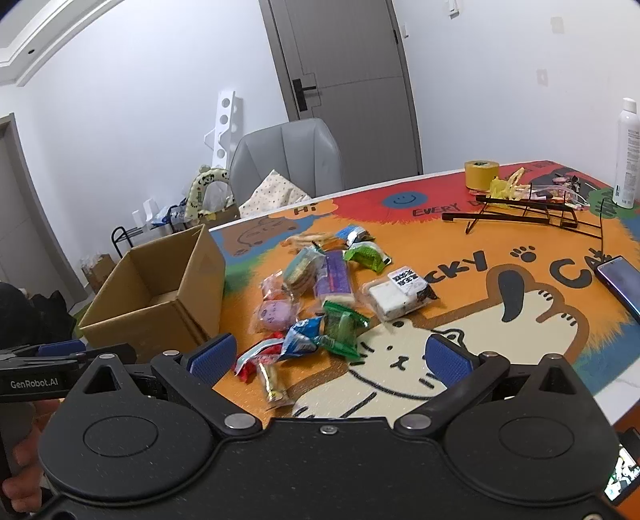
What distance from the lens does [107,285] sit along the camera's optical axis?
1.114 feet

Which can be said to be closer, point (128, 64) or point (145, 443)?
point (145, 443)

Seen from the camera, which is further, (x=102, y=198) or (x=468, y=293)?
(x=102, y=198)

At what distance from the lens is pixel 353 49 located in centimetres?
162.8

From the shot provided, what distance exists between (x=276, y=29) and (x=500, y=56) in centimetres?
146.4

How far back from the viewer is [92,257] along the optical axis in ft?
7.07

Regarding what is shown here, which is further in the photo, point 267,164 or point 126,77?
point 126,77

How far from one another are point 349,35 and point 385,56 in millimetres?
285

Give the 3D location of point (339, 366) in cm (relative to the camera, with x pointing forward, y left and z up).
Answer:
(28.6, -1.0, -10.1)

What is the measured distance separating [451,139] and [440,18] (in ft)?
2.25

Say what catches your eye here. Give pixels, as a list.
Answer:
- black wire rack (524,208)

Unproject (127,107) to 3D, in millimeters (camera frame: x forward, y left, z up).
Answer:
(1620, 1490, 1162)

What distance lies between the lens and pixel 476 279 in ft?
1.12

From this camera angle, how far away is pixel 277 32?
1.52 meters

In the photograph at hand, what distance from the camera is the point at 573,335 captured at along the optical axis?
228mm

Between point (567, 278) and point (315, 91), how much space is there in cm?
193.2

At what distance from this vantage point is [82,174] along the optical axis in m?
1.80

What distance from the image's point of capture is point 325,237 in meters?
0.45
